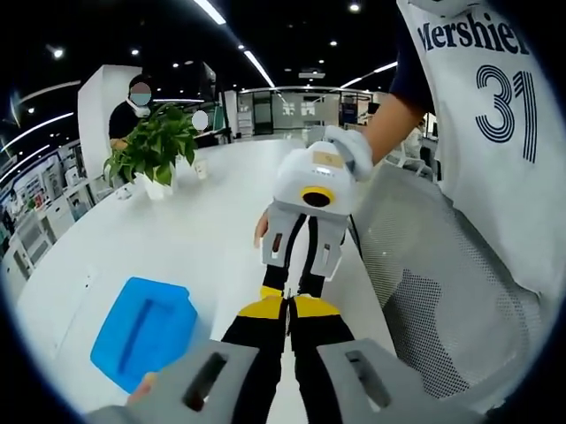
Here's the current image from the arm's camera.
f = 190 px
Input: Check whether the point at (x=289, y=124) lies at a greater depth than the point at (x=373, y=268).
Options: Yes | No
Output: Yes
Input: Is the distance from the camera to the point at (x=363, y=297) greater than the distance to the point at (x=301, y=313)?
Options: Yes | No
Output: Yes
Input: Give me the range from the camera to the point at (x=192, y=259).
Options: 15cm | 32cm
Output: 32cm
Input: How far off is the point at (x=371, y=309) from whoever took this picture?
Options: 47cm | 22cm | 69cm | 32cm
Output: 22cm
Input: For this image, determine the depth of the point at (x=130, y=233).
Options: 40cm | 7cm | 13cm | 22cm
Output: 40cm
